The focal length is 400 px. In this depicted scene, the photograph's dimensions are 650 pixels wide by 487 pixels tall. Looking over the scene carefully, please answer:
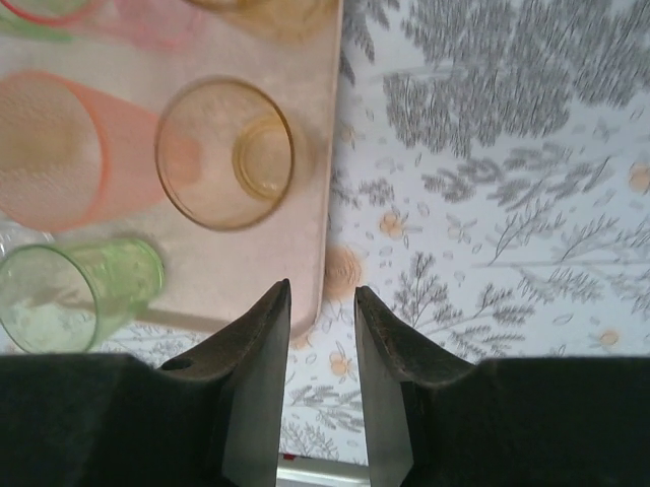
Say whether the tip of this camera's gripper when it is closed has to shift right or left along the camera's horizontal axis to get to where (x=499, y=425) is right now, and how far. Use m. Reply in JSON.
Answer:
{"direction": "right", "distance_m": 0.016}

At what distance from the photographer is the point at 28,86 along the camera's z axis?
0.184 metres

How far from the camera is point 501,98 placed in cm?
23.6

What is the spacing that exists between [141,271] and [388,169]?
0.593 ft

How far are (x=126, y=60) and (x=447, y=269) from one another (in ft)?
0.863

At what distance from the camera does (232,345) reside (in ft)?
0.286

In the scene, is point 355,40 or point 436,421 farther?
point 355,40

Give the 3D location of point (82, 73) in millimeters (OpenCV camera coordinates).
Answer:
(-176, -122, 286)

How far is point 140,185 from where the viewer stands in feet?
0.752

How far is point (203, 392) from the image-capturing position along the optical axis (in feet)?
0.150

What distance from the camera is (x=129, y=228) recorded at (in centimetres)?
30.1

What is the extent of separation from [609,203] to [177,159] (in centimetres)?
26.8

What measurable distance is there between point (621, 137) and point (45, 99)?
30.3 centimetres

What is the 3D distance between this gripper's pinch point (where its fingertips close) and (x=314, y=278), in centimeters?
12.8

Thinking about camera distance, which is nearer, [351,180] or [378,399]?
[378,399]

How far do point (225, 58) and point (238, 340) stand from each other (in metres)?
0.228

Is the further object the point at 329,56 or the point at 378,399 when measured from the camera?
the point at 329,56

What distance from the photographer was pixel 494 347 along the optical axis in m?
0.263

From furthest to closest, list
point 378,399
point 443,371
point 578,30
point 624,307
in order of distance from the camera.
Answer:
1. point 624,307
2. point 578,30
3. point 378,399
4. point 443,371

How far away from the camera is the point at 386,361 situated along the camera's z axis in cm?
7.8

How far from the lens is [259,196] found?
0.901ft

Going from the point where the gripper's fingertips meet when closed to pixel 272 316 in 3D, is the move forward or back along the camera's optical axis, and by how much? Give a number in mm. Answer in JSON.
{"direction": "back", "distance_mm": 41}

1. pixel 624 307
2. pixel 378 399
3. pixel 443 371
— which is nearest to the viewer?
pixel 443 371

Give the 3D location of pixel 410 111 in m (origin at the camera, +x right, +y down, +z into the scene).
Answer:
(0.052, -0.081, 0.247)

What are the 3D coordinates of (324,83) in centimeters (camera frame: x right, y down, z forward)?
(-0.2, -10.0, 25.2)

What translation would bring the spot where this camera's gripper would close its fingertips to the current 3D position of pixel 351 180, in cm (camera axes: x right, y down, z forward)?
(1.8, -6.0, 11.3)

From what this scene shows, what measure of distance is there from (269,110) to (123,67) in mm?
113
